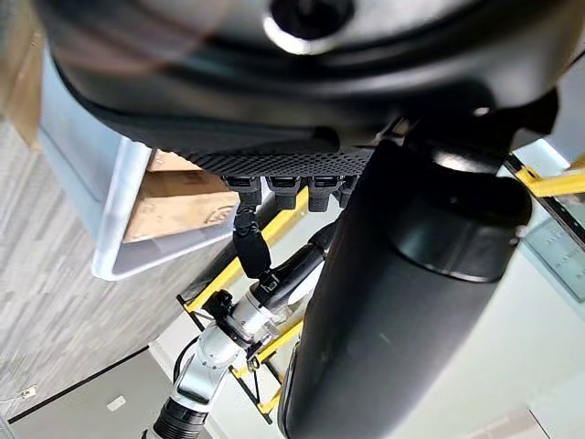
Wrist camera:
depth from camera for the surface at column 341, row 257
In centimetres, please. Roughly 7.1 centimetres
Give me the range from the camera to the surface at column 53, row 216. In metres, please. Roughly 0.942 metres
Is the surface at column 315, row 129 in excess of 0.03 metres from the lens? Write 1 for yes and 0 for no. 1
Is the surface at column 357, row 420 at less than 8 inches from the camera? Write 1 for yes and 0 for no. 1
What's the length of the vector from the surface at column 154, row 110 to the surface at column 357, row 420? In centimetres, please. Roughly 9.8 centimetres
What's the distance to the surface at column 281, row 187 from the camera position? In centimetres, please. Roughly 13.3 centimetres
